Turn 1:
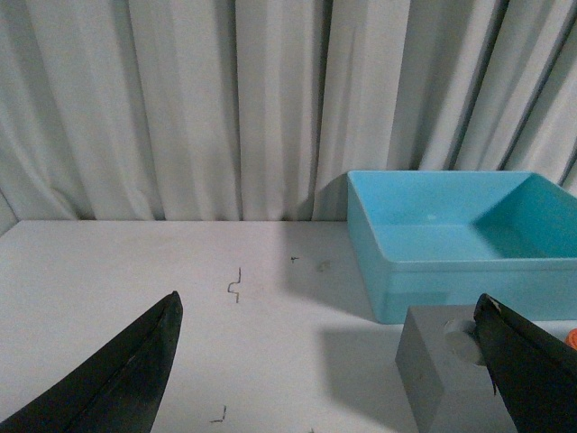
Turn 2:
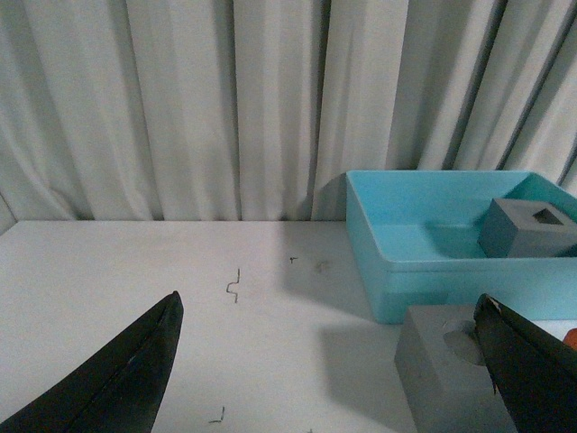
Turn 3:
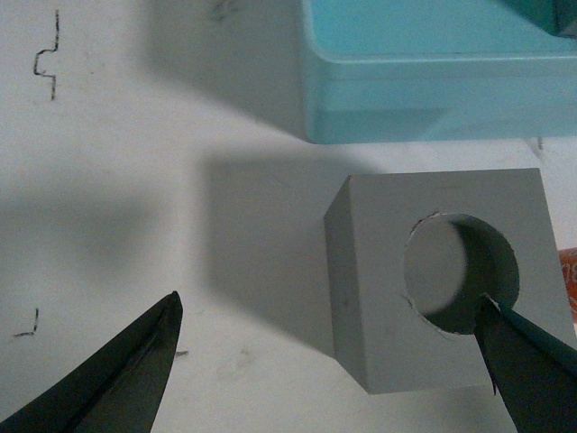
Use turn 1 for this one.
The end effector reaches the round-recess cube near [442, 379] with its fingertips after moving 11.2 cm right, 17.7 cm down and 10.3 cm forward.
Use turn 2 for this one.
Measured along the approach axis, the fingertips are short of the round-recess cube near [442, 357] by 12.4 cm.
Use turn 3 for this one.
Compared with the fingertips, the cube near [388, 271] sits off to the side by 3.3 cm right.
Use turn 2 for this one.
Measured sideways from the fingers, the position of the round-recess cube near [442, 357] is 12.0 cm right.
